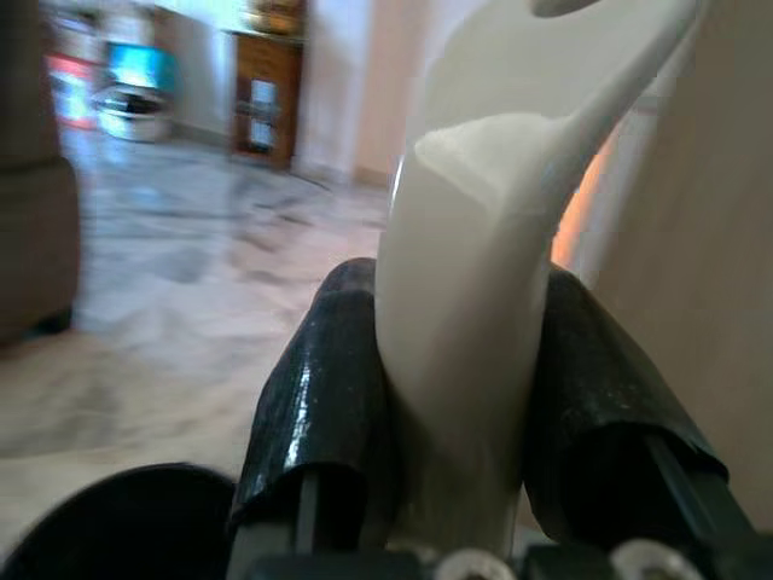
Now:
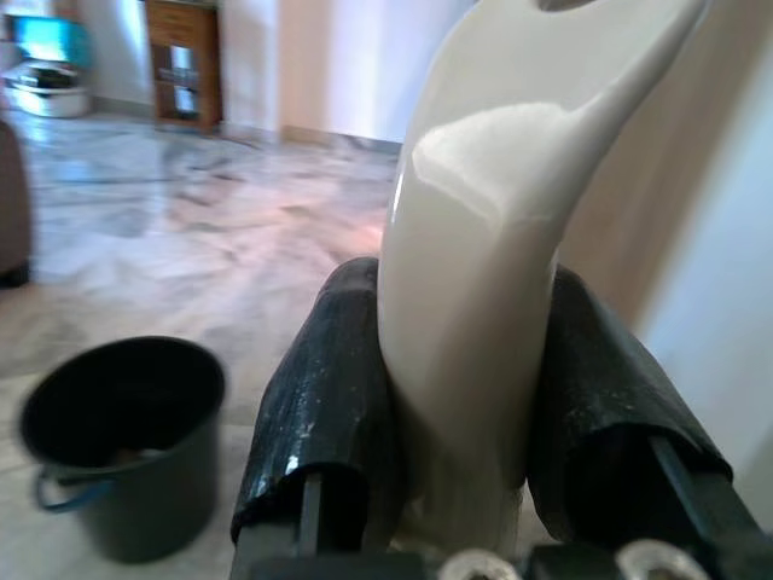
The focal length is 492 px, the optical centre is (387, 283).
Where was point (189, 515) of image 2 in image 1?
out of view
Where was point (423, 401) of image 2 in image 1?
on the gripper
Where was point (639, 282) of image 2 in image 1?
out of view
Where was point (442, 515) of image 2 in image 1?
on the gripper
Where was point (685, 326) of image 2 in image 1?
out of view
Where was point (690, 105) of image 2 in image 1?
out of view
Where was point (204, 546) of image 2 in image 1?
out of view
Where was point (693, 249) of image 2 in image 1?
out of view
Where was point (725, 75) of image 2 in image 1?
out of view
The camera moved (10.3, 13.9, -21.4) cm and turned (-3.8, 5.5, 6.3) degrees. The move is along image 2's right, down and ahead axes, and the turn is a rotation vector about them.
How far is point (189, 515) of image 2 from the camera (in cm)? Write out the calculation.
Same point in image 1: out of view, so can't triangulate
Depth ≈ 79.5 cm
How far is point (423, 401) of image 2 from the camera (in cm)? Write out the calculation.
Same point in image 1: it moves with the camera, so can't triangulate
Depth ≈ 6.2 cm
